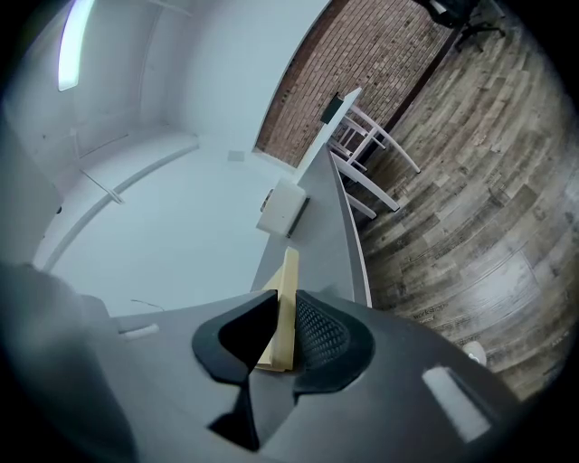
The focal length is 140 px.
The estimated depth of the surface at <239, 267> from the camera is 0.83 m.
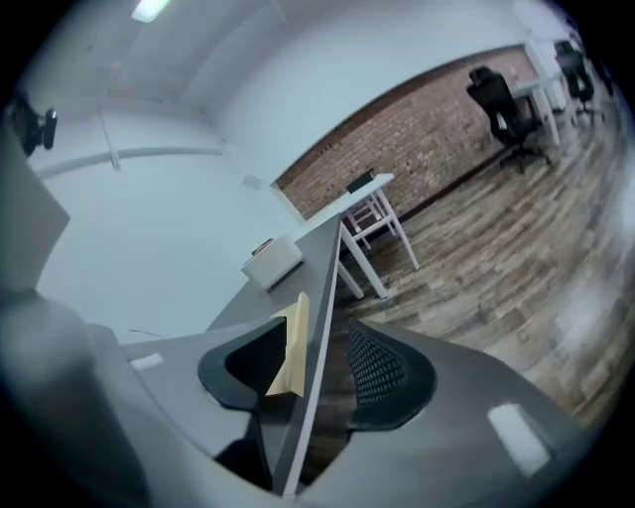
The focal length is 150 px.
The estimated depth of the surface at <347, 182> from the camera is 1.61 m.
